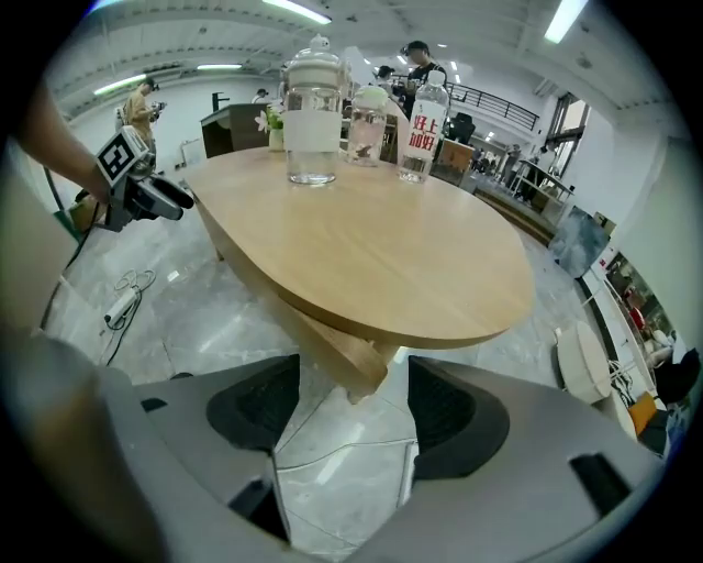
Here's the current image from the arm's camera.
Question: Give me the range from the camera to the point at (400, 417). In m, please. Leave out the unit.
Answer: 0.378

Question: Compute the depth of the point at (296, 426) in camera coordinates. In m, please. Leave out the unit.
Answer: 0.339

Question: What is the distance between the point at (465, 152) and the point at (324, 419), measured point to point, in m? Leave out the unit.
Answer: 3.383

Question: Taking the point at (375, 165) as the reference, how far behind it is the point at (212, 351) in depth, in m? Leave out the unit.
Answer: 0.064

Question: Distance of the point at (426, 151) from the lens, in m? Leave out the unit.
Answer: 0.251

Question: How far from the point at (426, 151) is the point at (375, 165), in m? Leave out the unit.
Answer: 0.141

